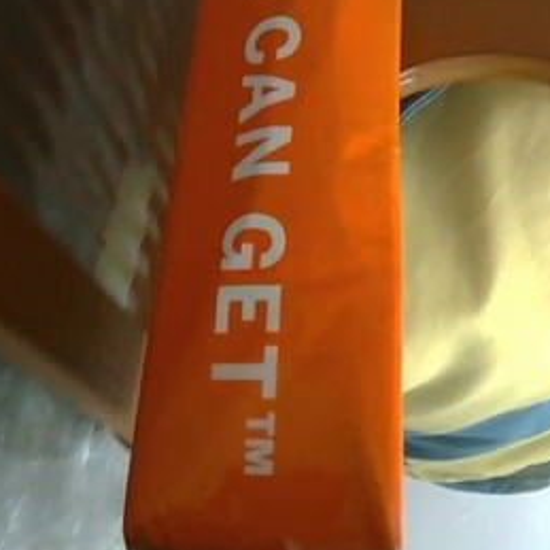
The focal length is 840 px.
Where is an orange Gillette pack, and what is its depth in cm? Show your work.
Pixel: (266, 451)
Edge pixels: (158, 291), (401, 292)
Size in pixels = sqrt((401 - 158)**2 + (292 - 291)**2) = 243 px
Physical size ~ 2.1 cm
Distance from the camera = focal length * physical size / size in pixels = 840 * 2.1 / 243 = 7.3 cm
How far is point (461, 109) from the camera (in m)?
0.237
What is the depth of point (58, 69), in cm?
17.2
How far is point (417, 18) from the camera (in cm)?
22.1
